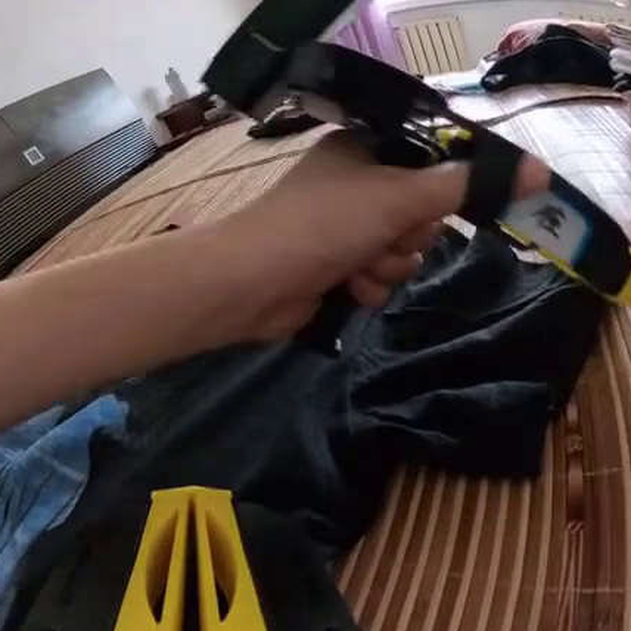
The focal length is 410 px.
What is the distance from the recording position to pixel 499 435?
7.58 inches

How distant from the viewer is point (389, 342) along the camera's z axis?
0.893 feet

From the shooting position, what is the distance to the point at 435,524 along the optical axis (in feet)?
0.545

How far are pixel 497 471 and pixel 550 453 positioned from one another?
2.9cm

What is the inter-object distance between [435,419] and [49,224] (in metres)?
1.665

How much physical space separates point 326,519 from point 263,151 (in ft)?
2.859

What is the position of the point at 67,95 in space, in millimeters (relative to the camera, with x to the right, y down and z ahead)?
(-999, -1080, 1571)

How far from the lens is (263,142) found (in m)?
1.023

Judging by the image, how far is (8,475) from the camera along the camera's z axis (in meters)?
0.239

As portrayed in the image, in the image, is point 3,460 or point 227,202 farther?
point 227,202

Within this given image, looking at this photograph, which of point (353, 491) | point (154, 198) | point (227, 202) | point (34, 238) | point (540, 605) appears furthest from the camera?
point (34, 238)

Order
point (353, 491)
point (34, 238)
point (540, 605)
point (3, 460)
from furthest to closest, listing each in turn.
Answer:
point (34, 238)
point (3, 460)
point (353, 491)
point (540, 605)

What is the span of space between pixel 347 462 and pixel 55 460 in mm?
216

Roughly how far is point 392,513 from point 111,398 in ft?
0.780

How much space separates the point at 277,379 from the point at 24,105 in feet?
6.040

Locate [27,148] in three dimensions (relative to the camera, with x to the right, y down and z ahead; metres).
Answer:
(-1.061, -0.757, 1.368)

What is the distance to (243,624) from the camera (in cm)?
5.9

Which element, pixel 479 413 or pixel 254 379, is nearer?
pixel 479 413

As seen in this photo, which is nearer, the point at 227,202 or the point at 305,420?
the point at 305,420

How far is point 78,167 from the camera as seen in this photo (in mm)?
1572

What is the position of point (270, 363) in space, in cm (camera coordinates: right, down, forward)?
(-3.1, 3.3, 29.1)

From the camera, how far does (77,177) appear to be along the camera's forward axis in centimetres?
155.9

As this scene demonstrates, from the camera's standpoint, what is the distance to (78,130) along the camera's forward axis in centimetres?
160.3
